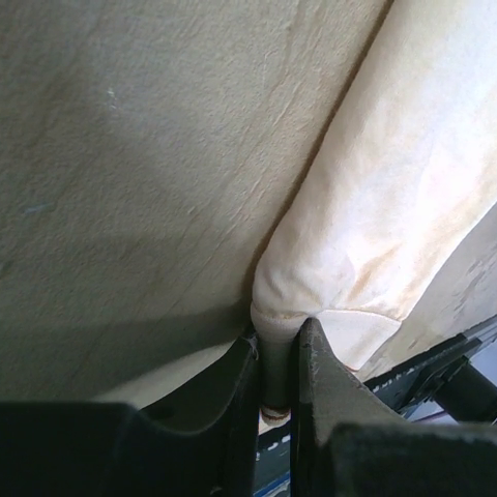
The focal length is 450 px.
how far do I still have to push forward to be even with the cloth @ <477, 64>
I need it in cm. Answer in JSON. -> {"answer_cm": 3.1}
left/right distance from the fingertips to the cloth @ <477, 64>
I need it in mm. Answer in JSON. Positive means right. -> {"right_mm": 51}
